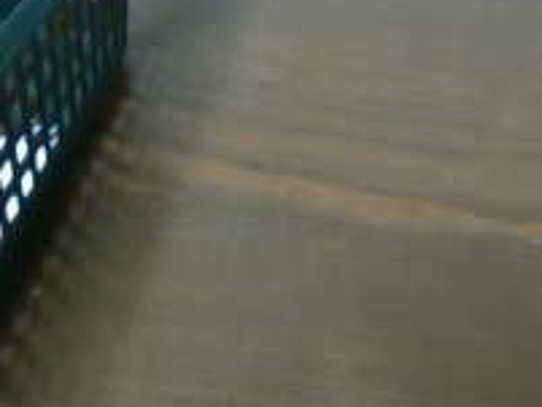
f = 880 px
Compute the depth difference, the spot at (47, 241) minus the spot at (467, 402). In m, please. Leave out the unit. -> 0.052
Which one is closer to the lens, the spot at (60, 66) or the spot at (271, 55), in this image? -> spot at (60, 66)
Let me check the distance from the spot at (322, 128) to the spot at (60, 66). In m, please. Leave out the unit. -> 0.107
Estimate the true distance between the spot at (47, 241) and the spot at (467, 402). In m, please. Leave out the unit. -> 0.154
Give me the range from the camera to the spot at (319, 173). In m, please. Leave out the unit. -> 0.347
Does the spot at (322, 128) fall at a range of less than 0.9 meters from the camera? (Y/N) -> Y
The spot at (505, 36) is how far from the camera, in m? Leave out the unit. -> 0.418
How far would I have to move to get from the spot at (505, 36) to the spot at (271, 55) in a straight line, in m? Leave out the unit. -> 0.116
